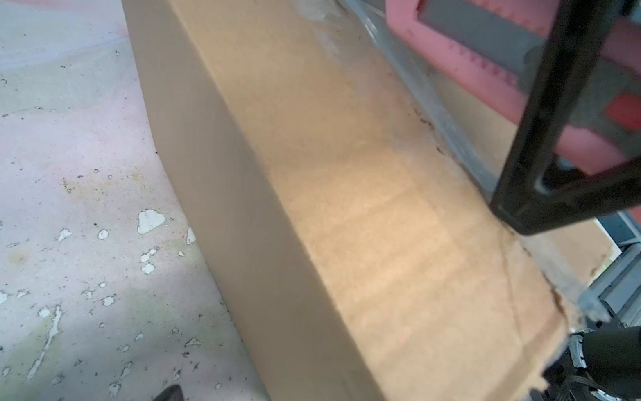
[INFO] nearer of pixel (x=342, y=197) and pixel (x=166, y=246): pixel (x=342, y=197)
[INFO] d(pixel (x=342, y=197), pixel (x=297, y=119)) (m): 0.025
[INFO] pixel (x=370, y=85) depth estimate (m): 0.093
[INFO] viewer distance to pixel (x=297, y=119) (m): 0.079
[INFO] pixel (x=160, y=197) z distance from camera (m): 0.234
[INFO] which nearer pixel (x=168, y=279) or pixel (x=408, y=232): pixel (x=408, y=232)
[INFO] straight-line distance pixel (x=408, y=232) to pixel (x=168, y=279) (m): 0.199
